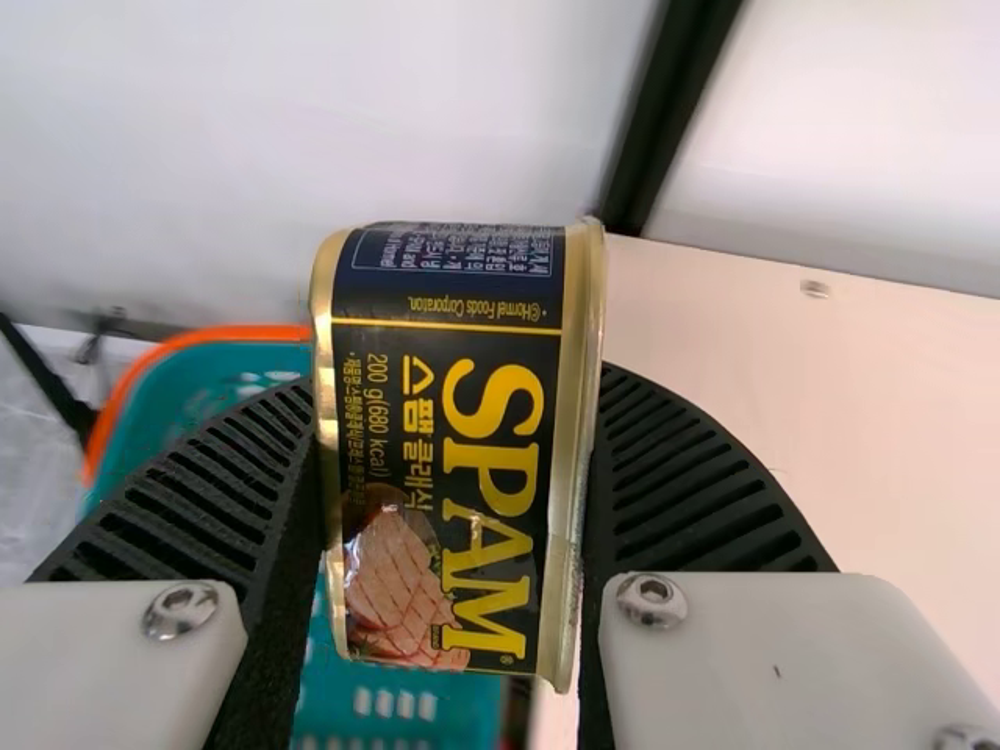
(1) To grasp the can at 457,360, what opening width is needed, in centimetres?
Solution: The can at 457,360: about 4.6 centimetres.
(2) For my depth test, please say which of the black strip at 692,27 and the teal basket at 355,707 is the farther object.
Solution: The teal basket is further away.
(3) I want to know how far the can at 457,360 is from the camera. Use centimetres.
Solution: Approximately 9.8 centimetres.
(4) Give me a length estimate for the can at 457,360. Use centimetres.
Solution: Around 8.3 centimetres, longest side.
